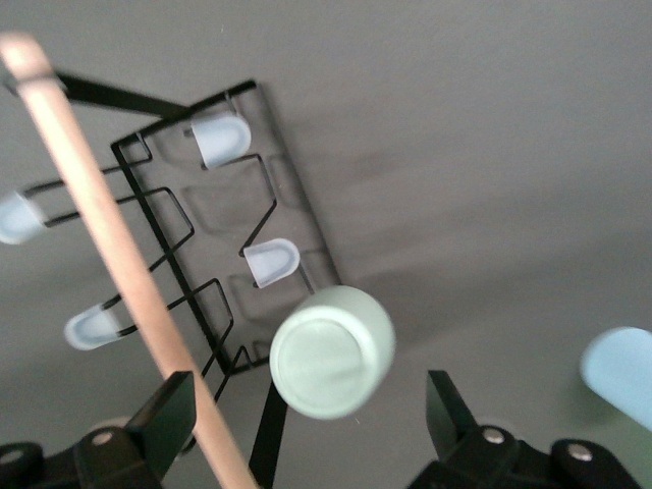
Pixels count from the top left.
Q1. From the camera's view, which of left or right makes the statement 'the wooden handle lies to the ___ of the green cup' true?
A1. left

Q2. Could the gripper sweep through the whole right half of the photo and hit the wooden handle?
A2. no

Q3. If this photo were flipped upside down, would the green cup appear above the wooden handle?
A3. yes

